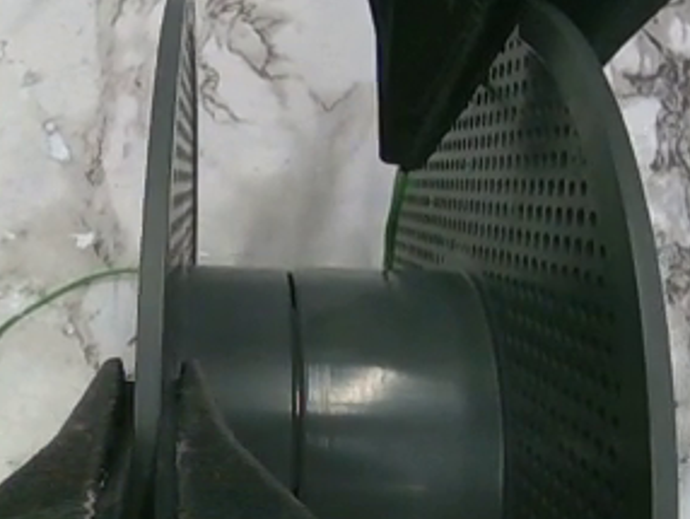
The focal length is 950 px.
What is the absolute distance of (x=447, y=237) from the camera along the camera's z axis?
21.7 centimetres

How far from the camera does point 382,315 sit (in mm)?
193

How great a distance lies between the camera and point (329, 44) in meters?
0.391

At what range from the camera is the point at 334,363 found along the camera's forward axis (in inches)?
7.29

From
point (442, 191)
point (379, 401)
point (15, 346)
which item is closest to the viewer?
point (379, 401)

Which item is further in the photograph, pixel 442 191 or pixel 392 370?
pixel 442 191

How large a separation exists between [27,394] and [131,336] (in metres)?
0.041

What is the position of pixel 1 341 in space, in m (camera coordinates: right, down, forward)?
(-0.121, 0.029, 0.319)

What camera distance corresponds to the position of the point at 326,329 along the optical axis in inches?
7.48

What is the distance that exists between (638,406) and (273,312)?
83 mm

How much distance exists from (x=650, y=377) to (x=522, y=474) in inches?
1.84

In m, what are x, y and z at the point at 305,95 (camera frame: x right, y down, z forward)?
(-0.017, -0.065, 0.379)

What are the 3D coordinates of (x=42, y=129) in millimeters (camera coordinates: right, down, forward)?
(-118, -51, 358)

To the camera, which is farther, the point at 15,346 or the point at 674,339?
the point at 674,339

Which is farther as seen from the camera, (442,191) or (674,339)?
(674,339)

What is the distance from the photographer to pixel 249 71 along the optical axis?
380 mm

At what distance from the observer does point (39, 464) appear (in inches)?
3.84

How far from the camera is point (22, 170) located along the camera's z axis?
13.74 inches

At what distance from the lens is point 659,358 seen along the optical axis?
127mm

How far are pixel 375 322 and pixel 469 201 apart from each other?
3.3 cm

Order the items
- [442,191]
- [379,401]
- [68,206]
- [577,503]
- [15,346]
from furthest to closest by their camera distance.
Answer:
1. [68,206]
2. [15,346]
3. [442,191]
4. [379,401]
5. [577,503]

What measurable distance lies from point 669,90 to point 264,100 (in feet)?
0.532

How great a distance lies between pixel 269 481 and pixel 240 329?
93 millimetres
